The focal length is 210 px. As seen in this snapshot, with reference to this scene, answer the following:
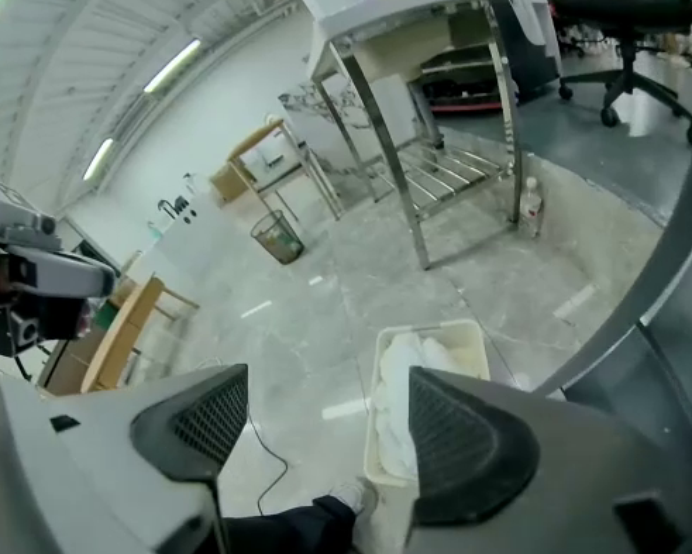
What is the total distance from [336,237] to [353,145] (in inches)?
20.52

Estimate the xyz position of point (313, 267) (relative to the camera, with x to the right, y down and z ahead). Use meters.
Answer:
(-0.176, -0.054, 1.150)

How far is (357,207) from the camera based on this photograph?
134.1 centimetres

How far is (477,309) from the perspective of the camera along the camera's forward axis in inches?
24.62

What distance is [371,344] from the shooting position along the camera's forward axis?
71.8 cm

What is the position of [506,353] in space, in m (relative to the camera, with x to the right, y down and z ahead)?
(0.445, 0.211, 0.509)

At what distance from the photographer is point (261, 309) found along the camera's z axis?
3.679ft

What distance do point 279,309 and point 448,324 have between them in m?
0.808

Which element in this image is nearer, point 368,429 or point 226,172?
point 368,429

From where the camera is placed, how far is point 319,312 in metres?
0.920

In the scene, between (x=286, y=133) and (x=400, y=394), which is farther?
(x=286, y=133)

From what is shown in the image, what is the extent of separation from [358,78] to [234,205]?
402.2cm

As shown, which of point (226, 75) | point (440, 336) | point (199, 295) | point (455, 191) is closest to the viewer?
point (440, 336)

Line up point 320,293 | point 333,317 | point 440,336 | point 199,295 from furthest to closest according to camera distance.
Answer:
point 199,295, point 320,293, point 333,317, point 440,336

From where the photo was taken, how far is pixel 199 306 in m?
1.540

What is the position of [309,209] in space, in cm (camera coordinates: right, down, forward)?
(-29.9, -56.3, 168.9)

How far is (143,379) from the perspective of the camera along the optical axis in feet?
4.064

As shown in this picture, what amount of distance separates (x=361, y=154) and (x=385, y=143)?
1039 mm

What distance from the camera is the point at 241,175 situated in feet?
3.516

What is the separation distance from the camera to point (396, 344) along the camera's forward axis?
52.6 cm

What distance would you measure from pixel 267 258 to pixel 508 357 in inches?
57.25

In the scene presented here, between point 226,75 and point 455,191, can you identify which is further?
point 226,75

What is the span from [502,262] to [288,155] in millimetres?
4791
